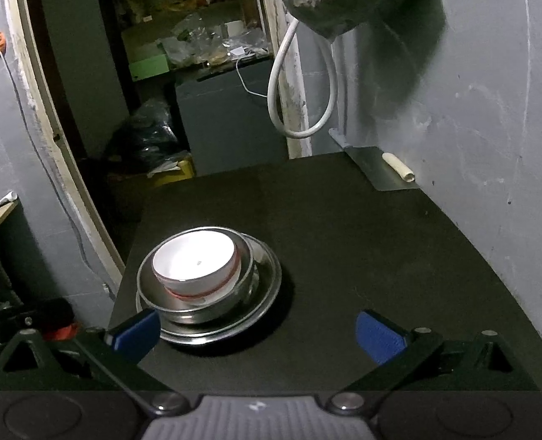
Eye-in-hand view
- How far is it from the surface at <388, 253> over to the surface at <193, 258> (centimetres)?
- 23.9 centimetres
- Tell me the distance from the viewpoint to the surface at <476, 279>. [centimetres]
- 30.6 centimetres
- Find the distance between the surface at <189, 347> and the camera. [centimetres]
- 29.4 centimetres
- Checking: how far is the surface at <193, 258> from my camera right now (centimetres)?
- 30.0 centimetres
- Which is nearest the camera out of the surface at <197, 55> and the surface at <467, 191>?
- The surface at <467, 191>
